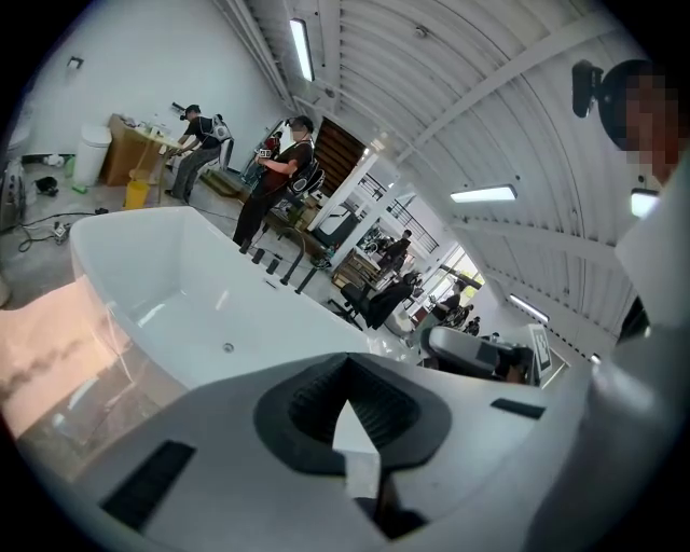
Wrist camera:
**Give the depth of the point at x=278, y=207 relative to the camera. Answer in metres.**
2.89

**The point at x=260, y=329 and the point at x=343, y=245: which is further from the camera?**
point at x=343, y=245

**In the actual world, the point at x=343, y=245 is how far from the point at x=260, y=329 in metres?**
2.56

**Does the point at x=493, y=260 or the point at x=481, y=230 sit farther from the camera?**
point at x=493, y=260

